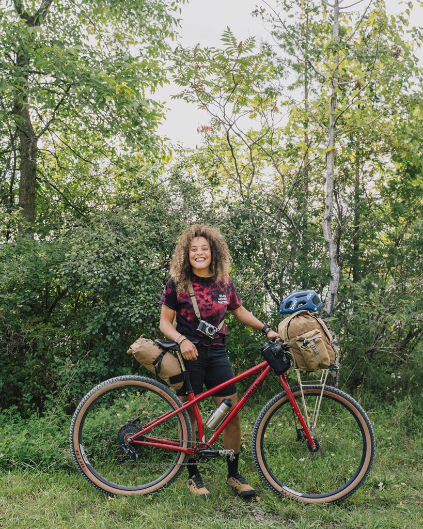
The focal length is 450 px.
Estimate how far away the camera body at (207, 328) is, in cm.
310.0
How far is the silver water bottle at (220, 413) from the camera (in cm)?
319.5
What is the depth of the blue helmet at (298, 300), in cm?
318.0
